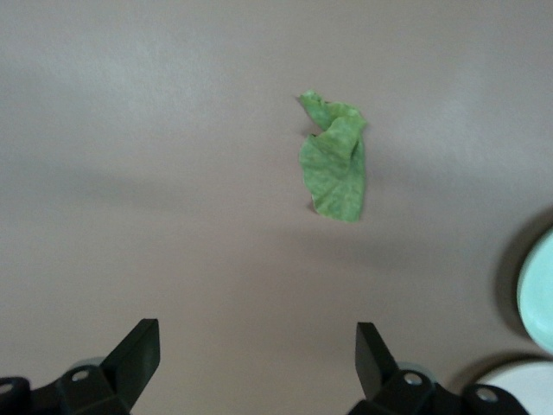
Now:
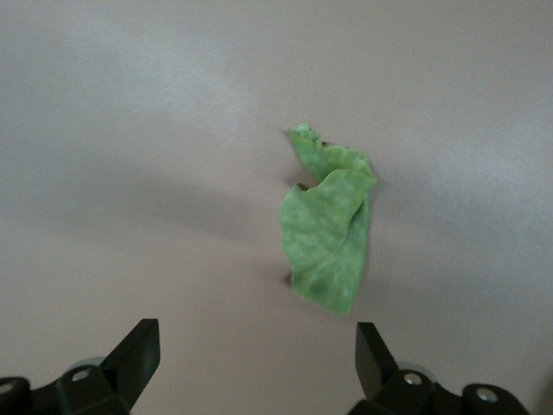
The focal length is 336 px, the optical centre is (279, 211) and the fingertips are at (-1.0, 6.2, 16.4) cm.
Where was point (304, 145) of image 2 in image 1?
[312, 105]
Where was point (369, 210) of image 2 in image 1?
[363, 146]
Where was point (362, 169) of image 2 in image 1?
[355, 116]
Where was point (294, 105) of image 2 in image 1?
[301, 78]
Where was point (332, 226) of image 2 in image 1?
[339, 160]
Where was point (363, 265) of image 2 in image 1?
[363, 185]
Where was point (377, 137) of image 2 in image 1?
[362, 93]
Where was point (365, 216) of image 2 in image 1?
[361, 150]
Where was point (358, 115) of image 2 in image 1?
[347, 79]
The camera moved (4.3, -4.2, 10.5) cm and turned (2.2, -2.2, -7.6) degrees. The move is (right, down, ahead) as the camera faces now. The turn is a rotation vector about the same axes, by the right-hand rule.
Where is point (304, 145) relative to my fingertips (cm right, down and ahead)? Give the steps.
Match in image 1: (312, 105)
Lens distortion: small
Without the rotation = (312, 105) rotated by (-2.2, 2.2, 7.6) degrees = (337, 125)
Disparity in x = 337 − 304 = 33 px
Pixels from centre = 337 − 279 = 58 px
Depth = (focal length × move right − pixels from centre × move ahead) ÷ disparity = (336 × 4.3 − 58 × 10.5) ÷ 33 = (1444.8 − 609) ÷ 33 = 835.8 ÷ 33 = 25.3 cm
Right of the camera = (x − centre x) × depth ÷ focal length = (304 − 279) × 25.3 ÷ 336 = 1.9 cm
Down from the camera = (y − centre y) × depth ÷ focal length = (145 − 211) × 25.3 ÷ 336 = -5.0 cm
Offset = (right, down, depth) − fingertips = (1.9, -5.0, 25.3) − (-1.0, 6.2, 16.4) = (2.9, -11.2, 8.9) cm
Between the fingers? no
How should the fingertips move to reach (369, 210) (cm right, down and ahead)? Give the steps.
Match in image 1: (363, 146)
Lens distortion: small
Without the rotation = (363, 146) rotated by (-2.2, 2.2, 7.6) degrees = (383, 171)
Disparity in y = 171 − 210 = -39 px
Pixels from centre = 171 − 211 = -40 px
Depth = (focal length × move down − pixels from centre × move ahead) ÷ disparity = (336 × (-4.2) − (-40) × 10.5) ÷ (-39) = (-1411.2 − (-420)) ÷ (-39) = -991.2 ÷ (-39) = 25.4 cm
Right of the camera = (x − centre x) × depth ÷ focal length = (369 − 279) × 25.4 ÷ 336 = 6.8 cm
Down from the camera = (y − centre y) × depth ÷ focal length = (210 − 211) × 25.4 ÷ 336 = -0.1 cm
Offset = (right, down, depth) − fingertips = (6.8, -0.1, 25.4) − (-1.0, 6.2, 16.4) = (7.8, -6.3, 9.0) cm
Between the fingers? no
